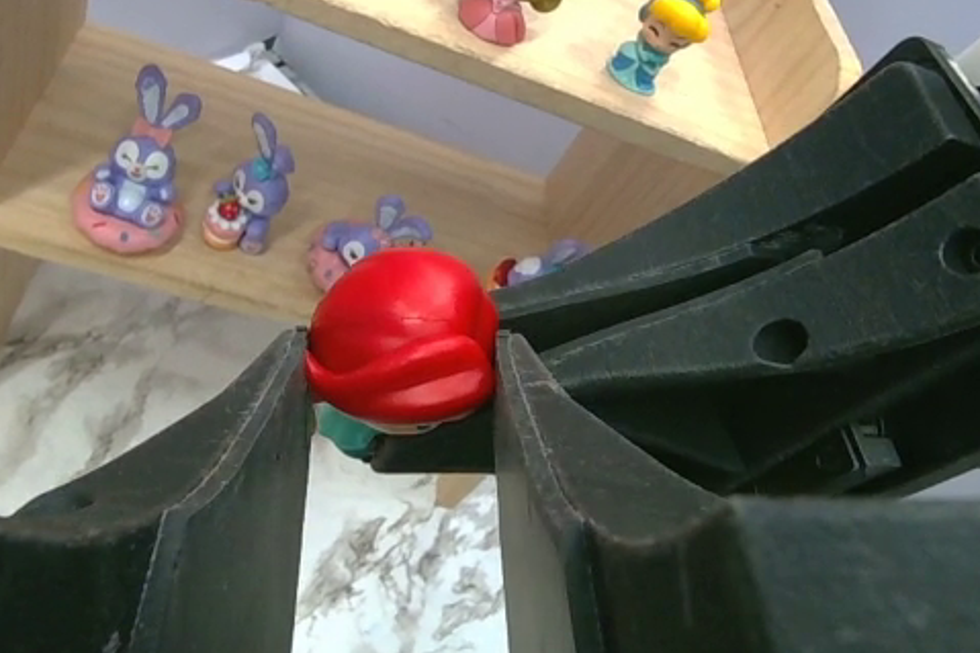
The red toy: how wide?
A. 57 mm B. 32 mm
B. 32 mm
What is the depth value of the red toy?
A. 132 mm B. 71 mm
A. 132 mm
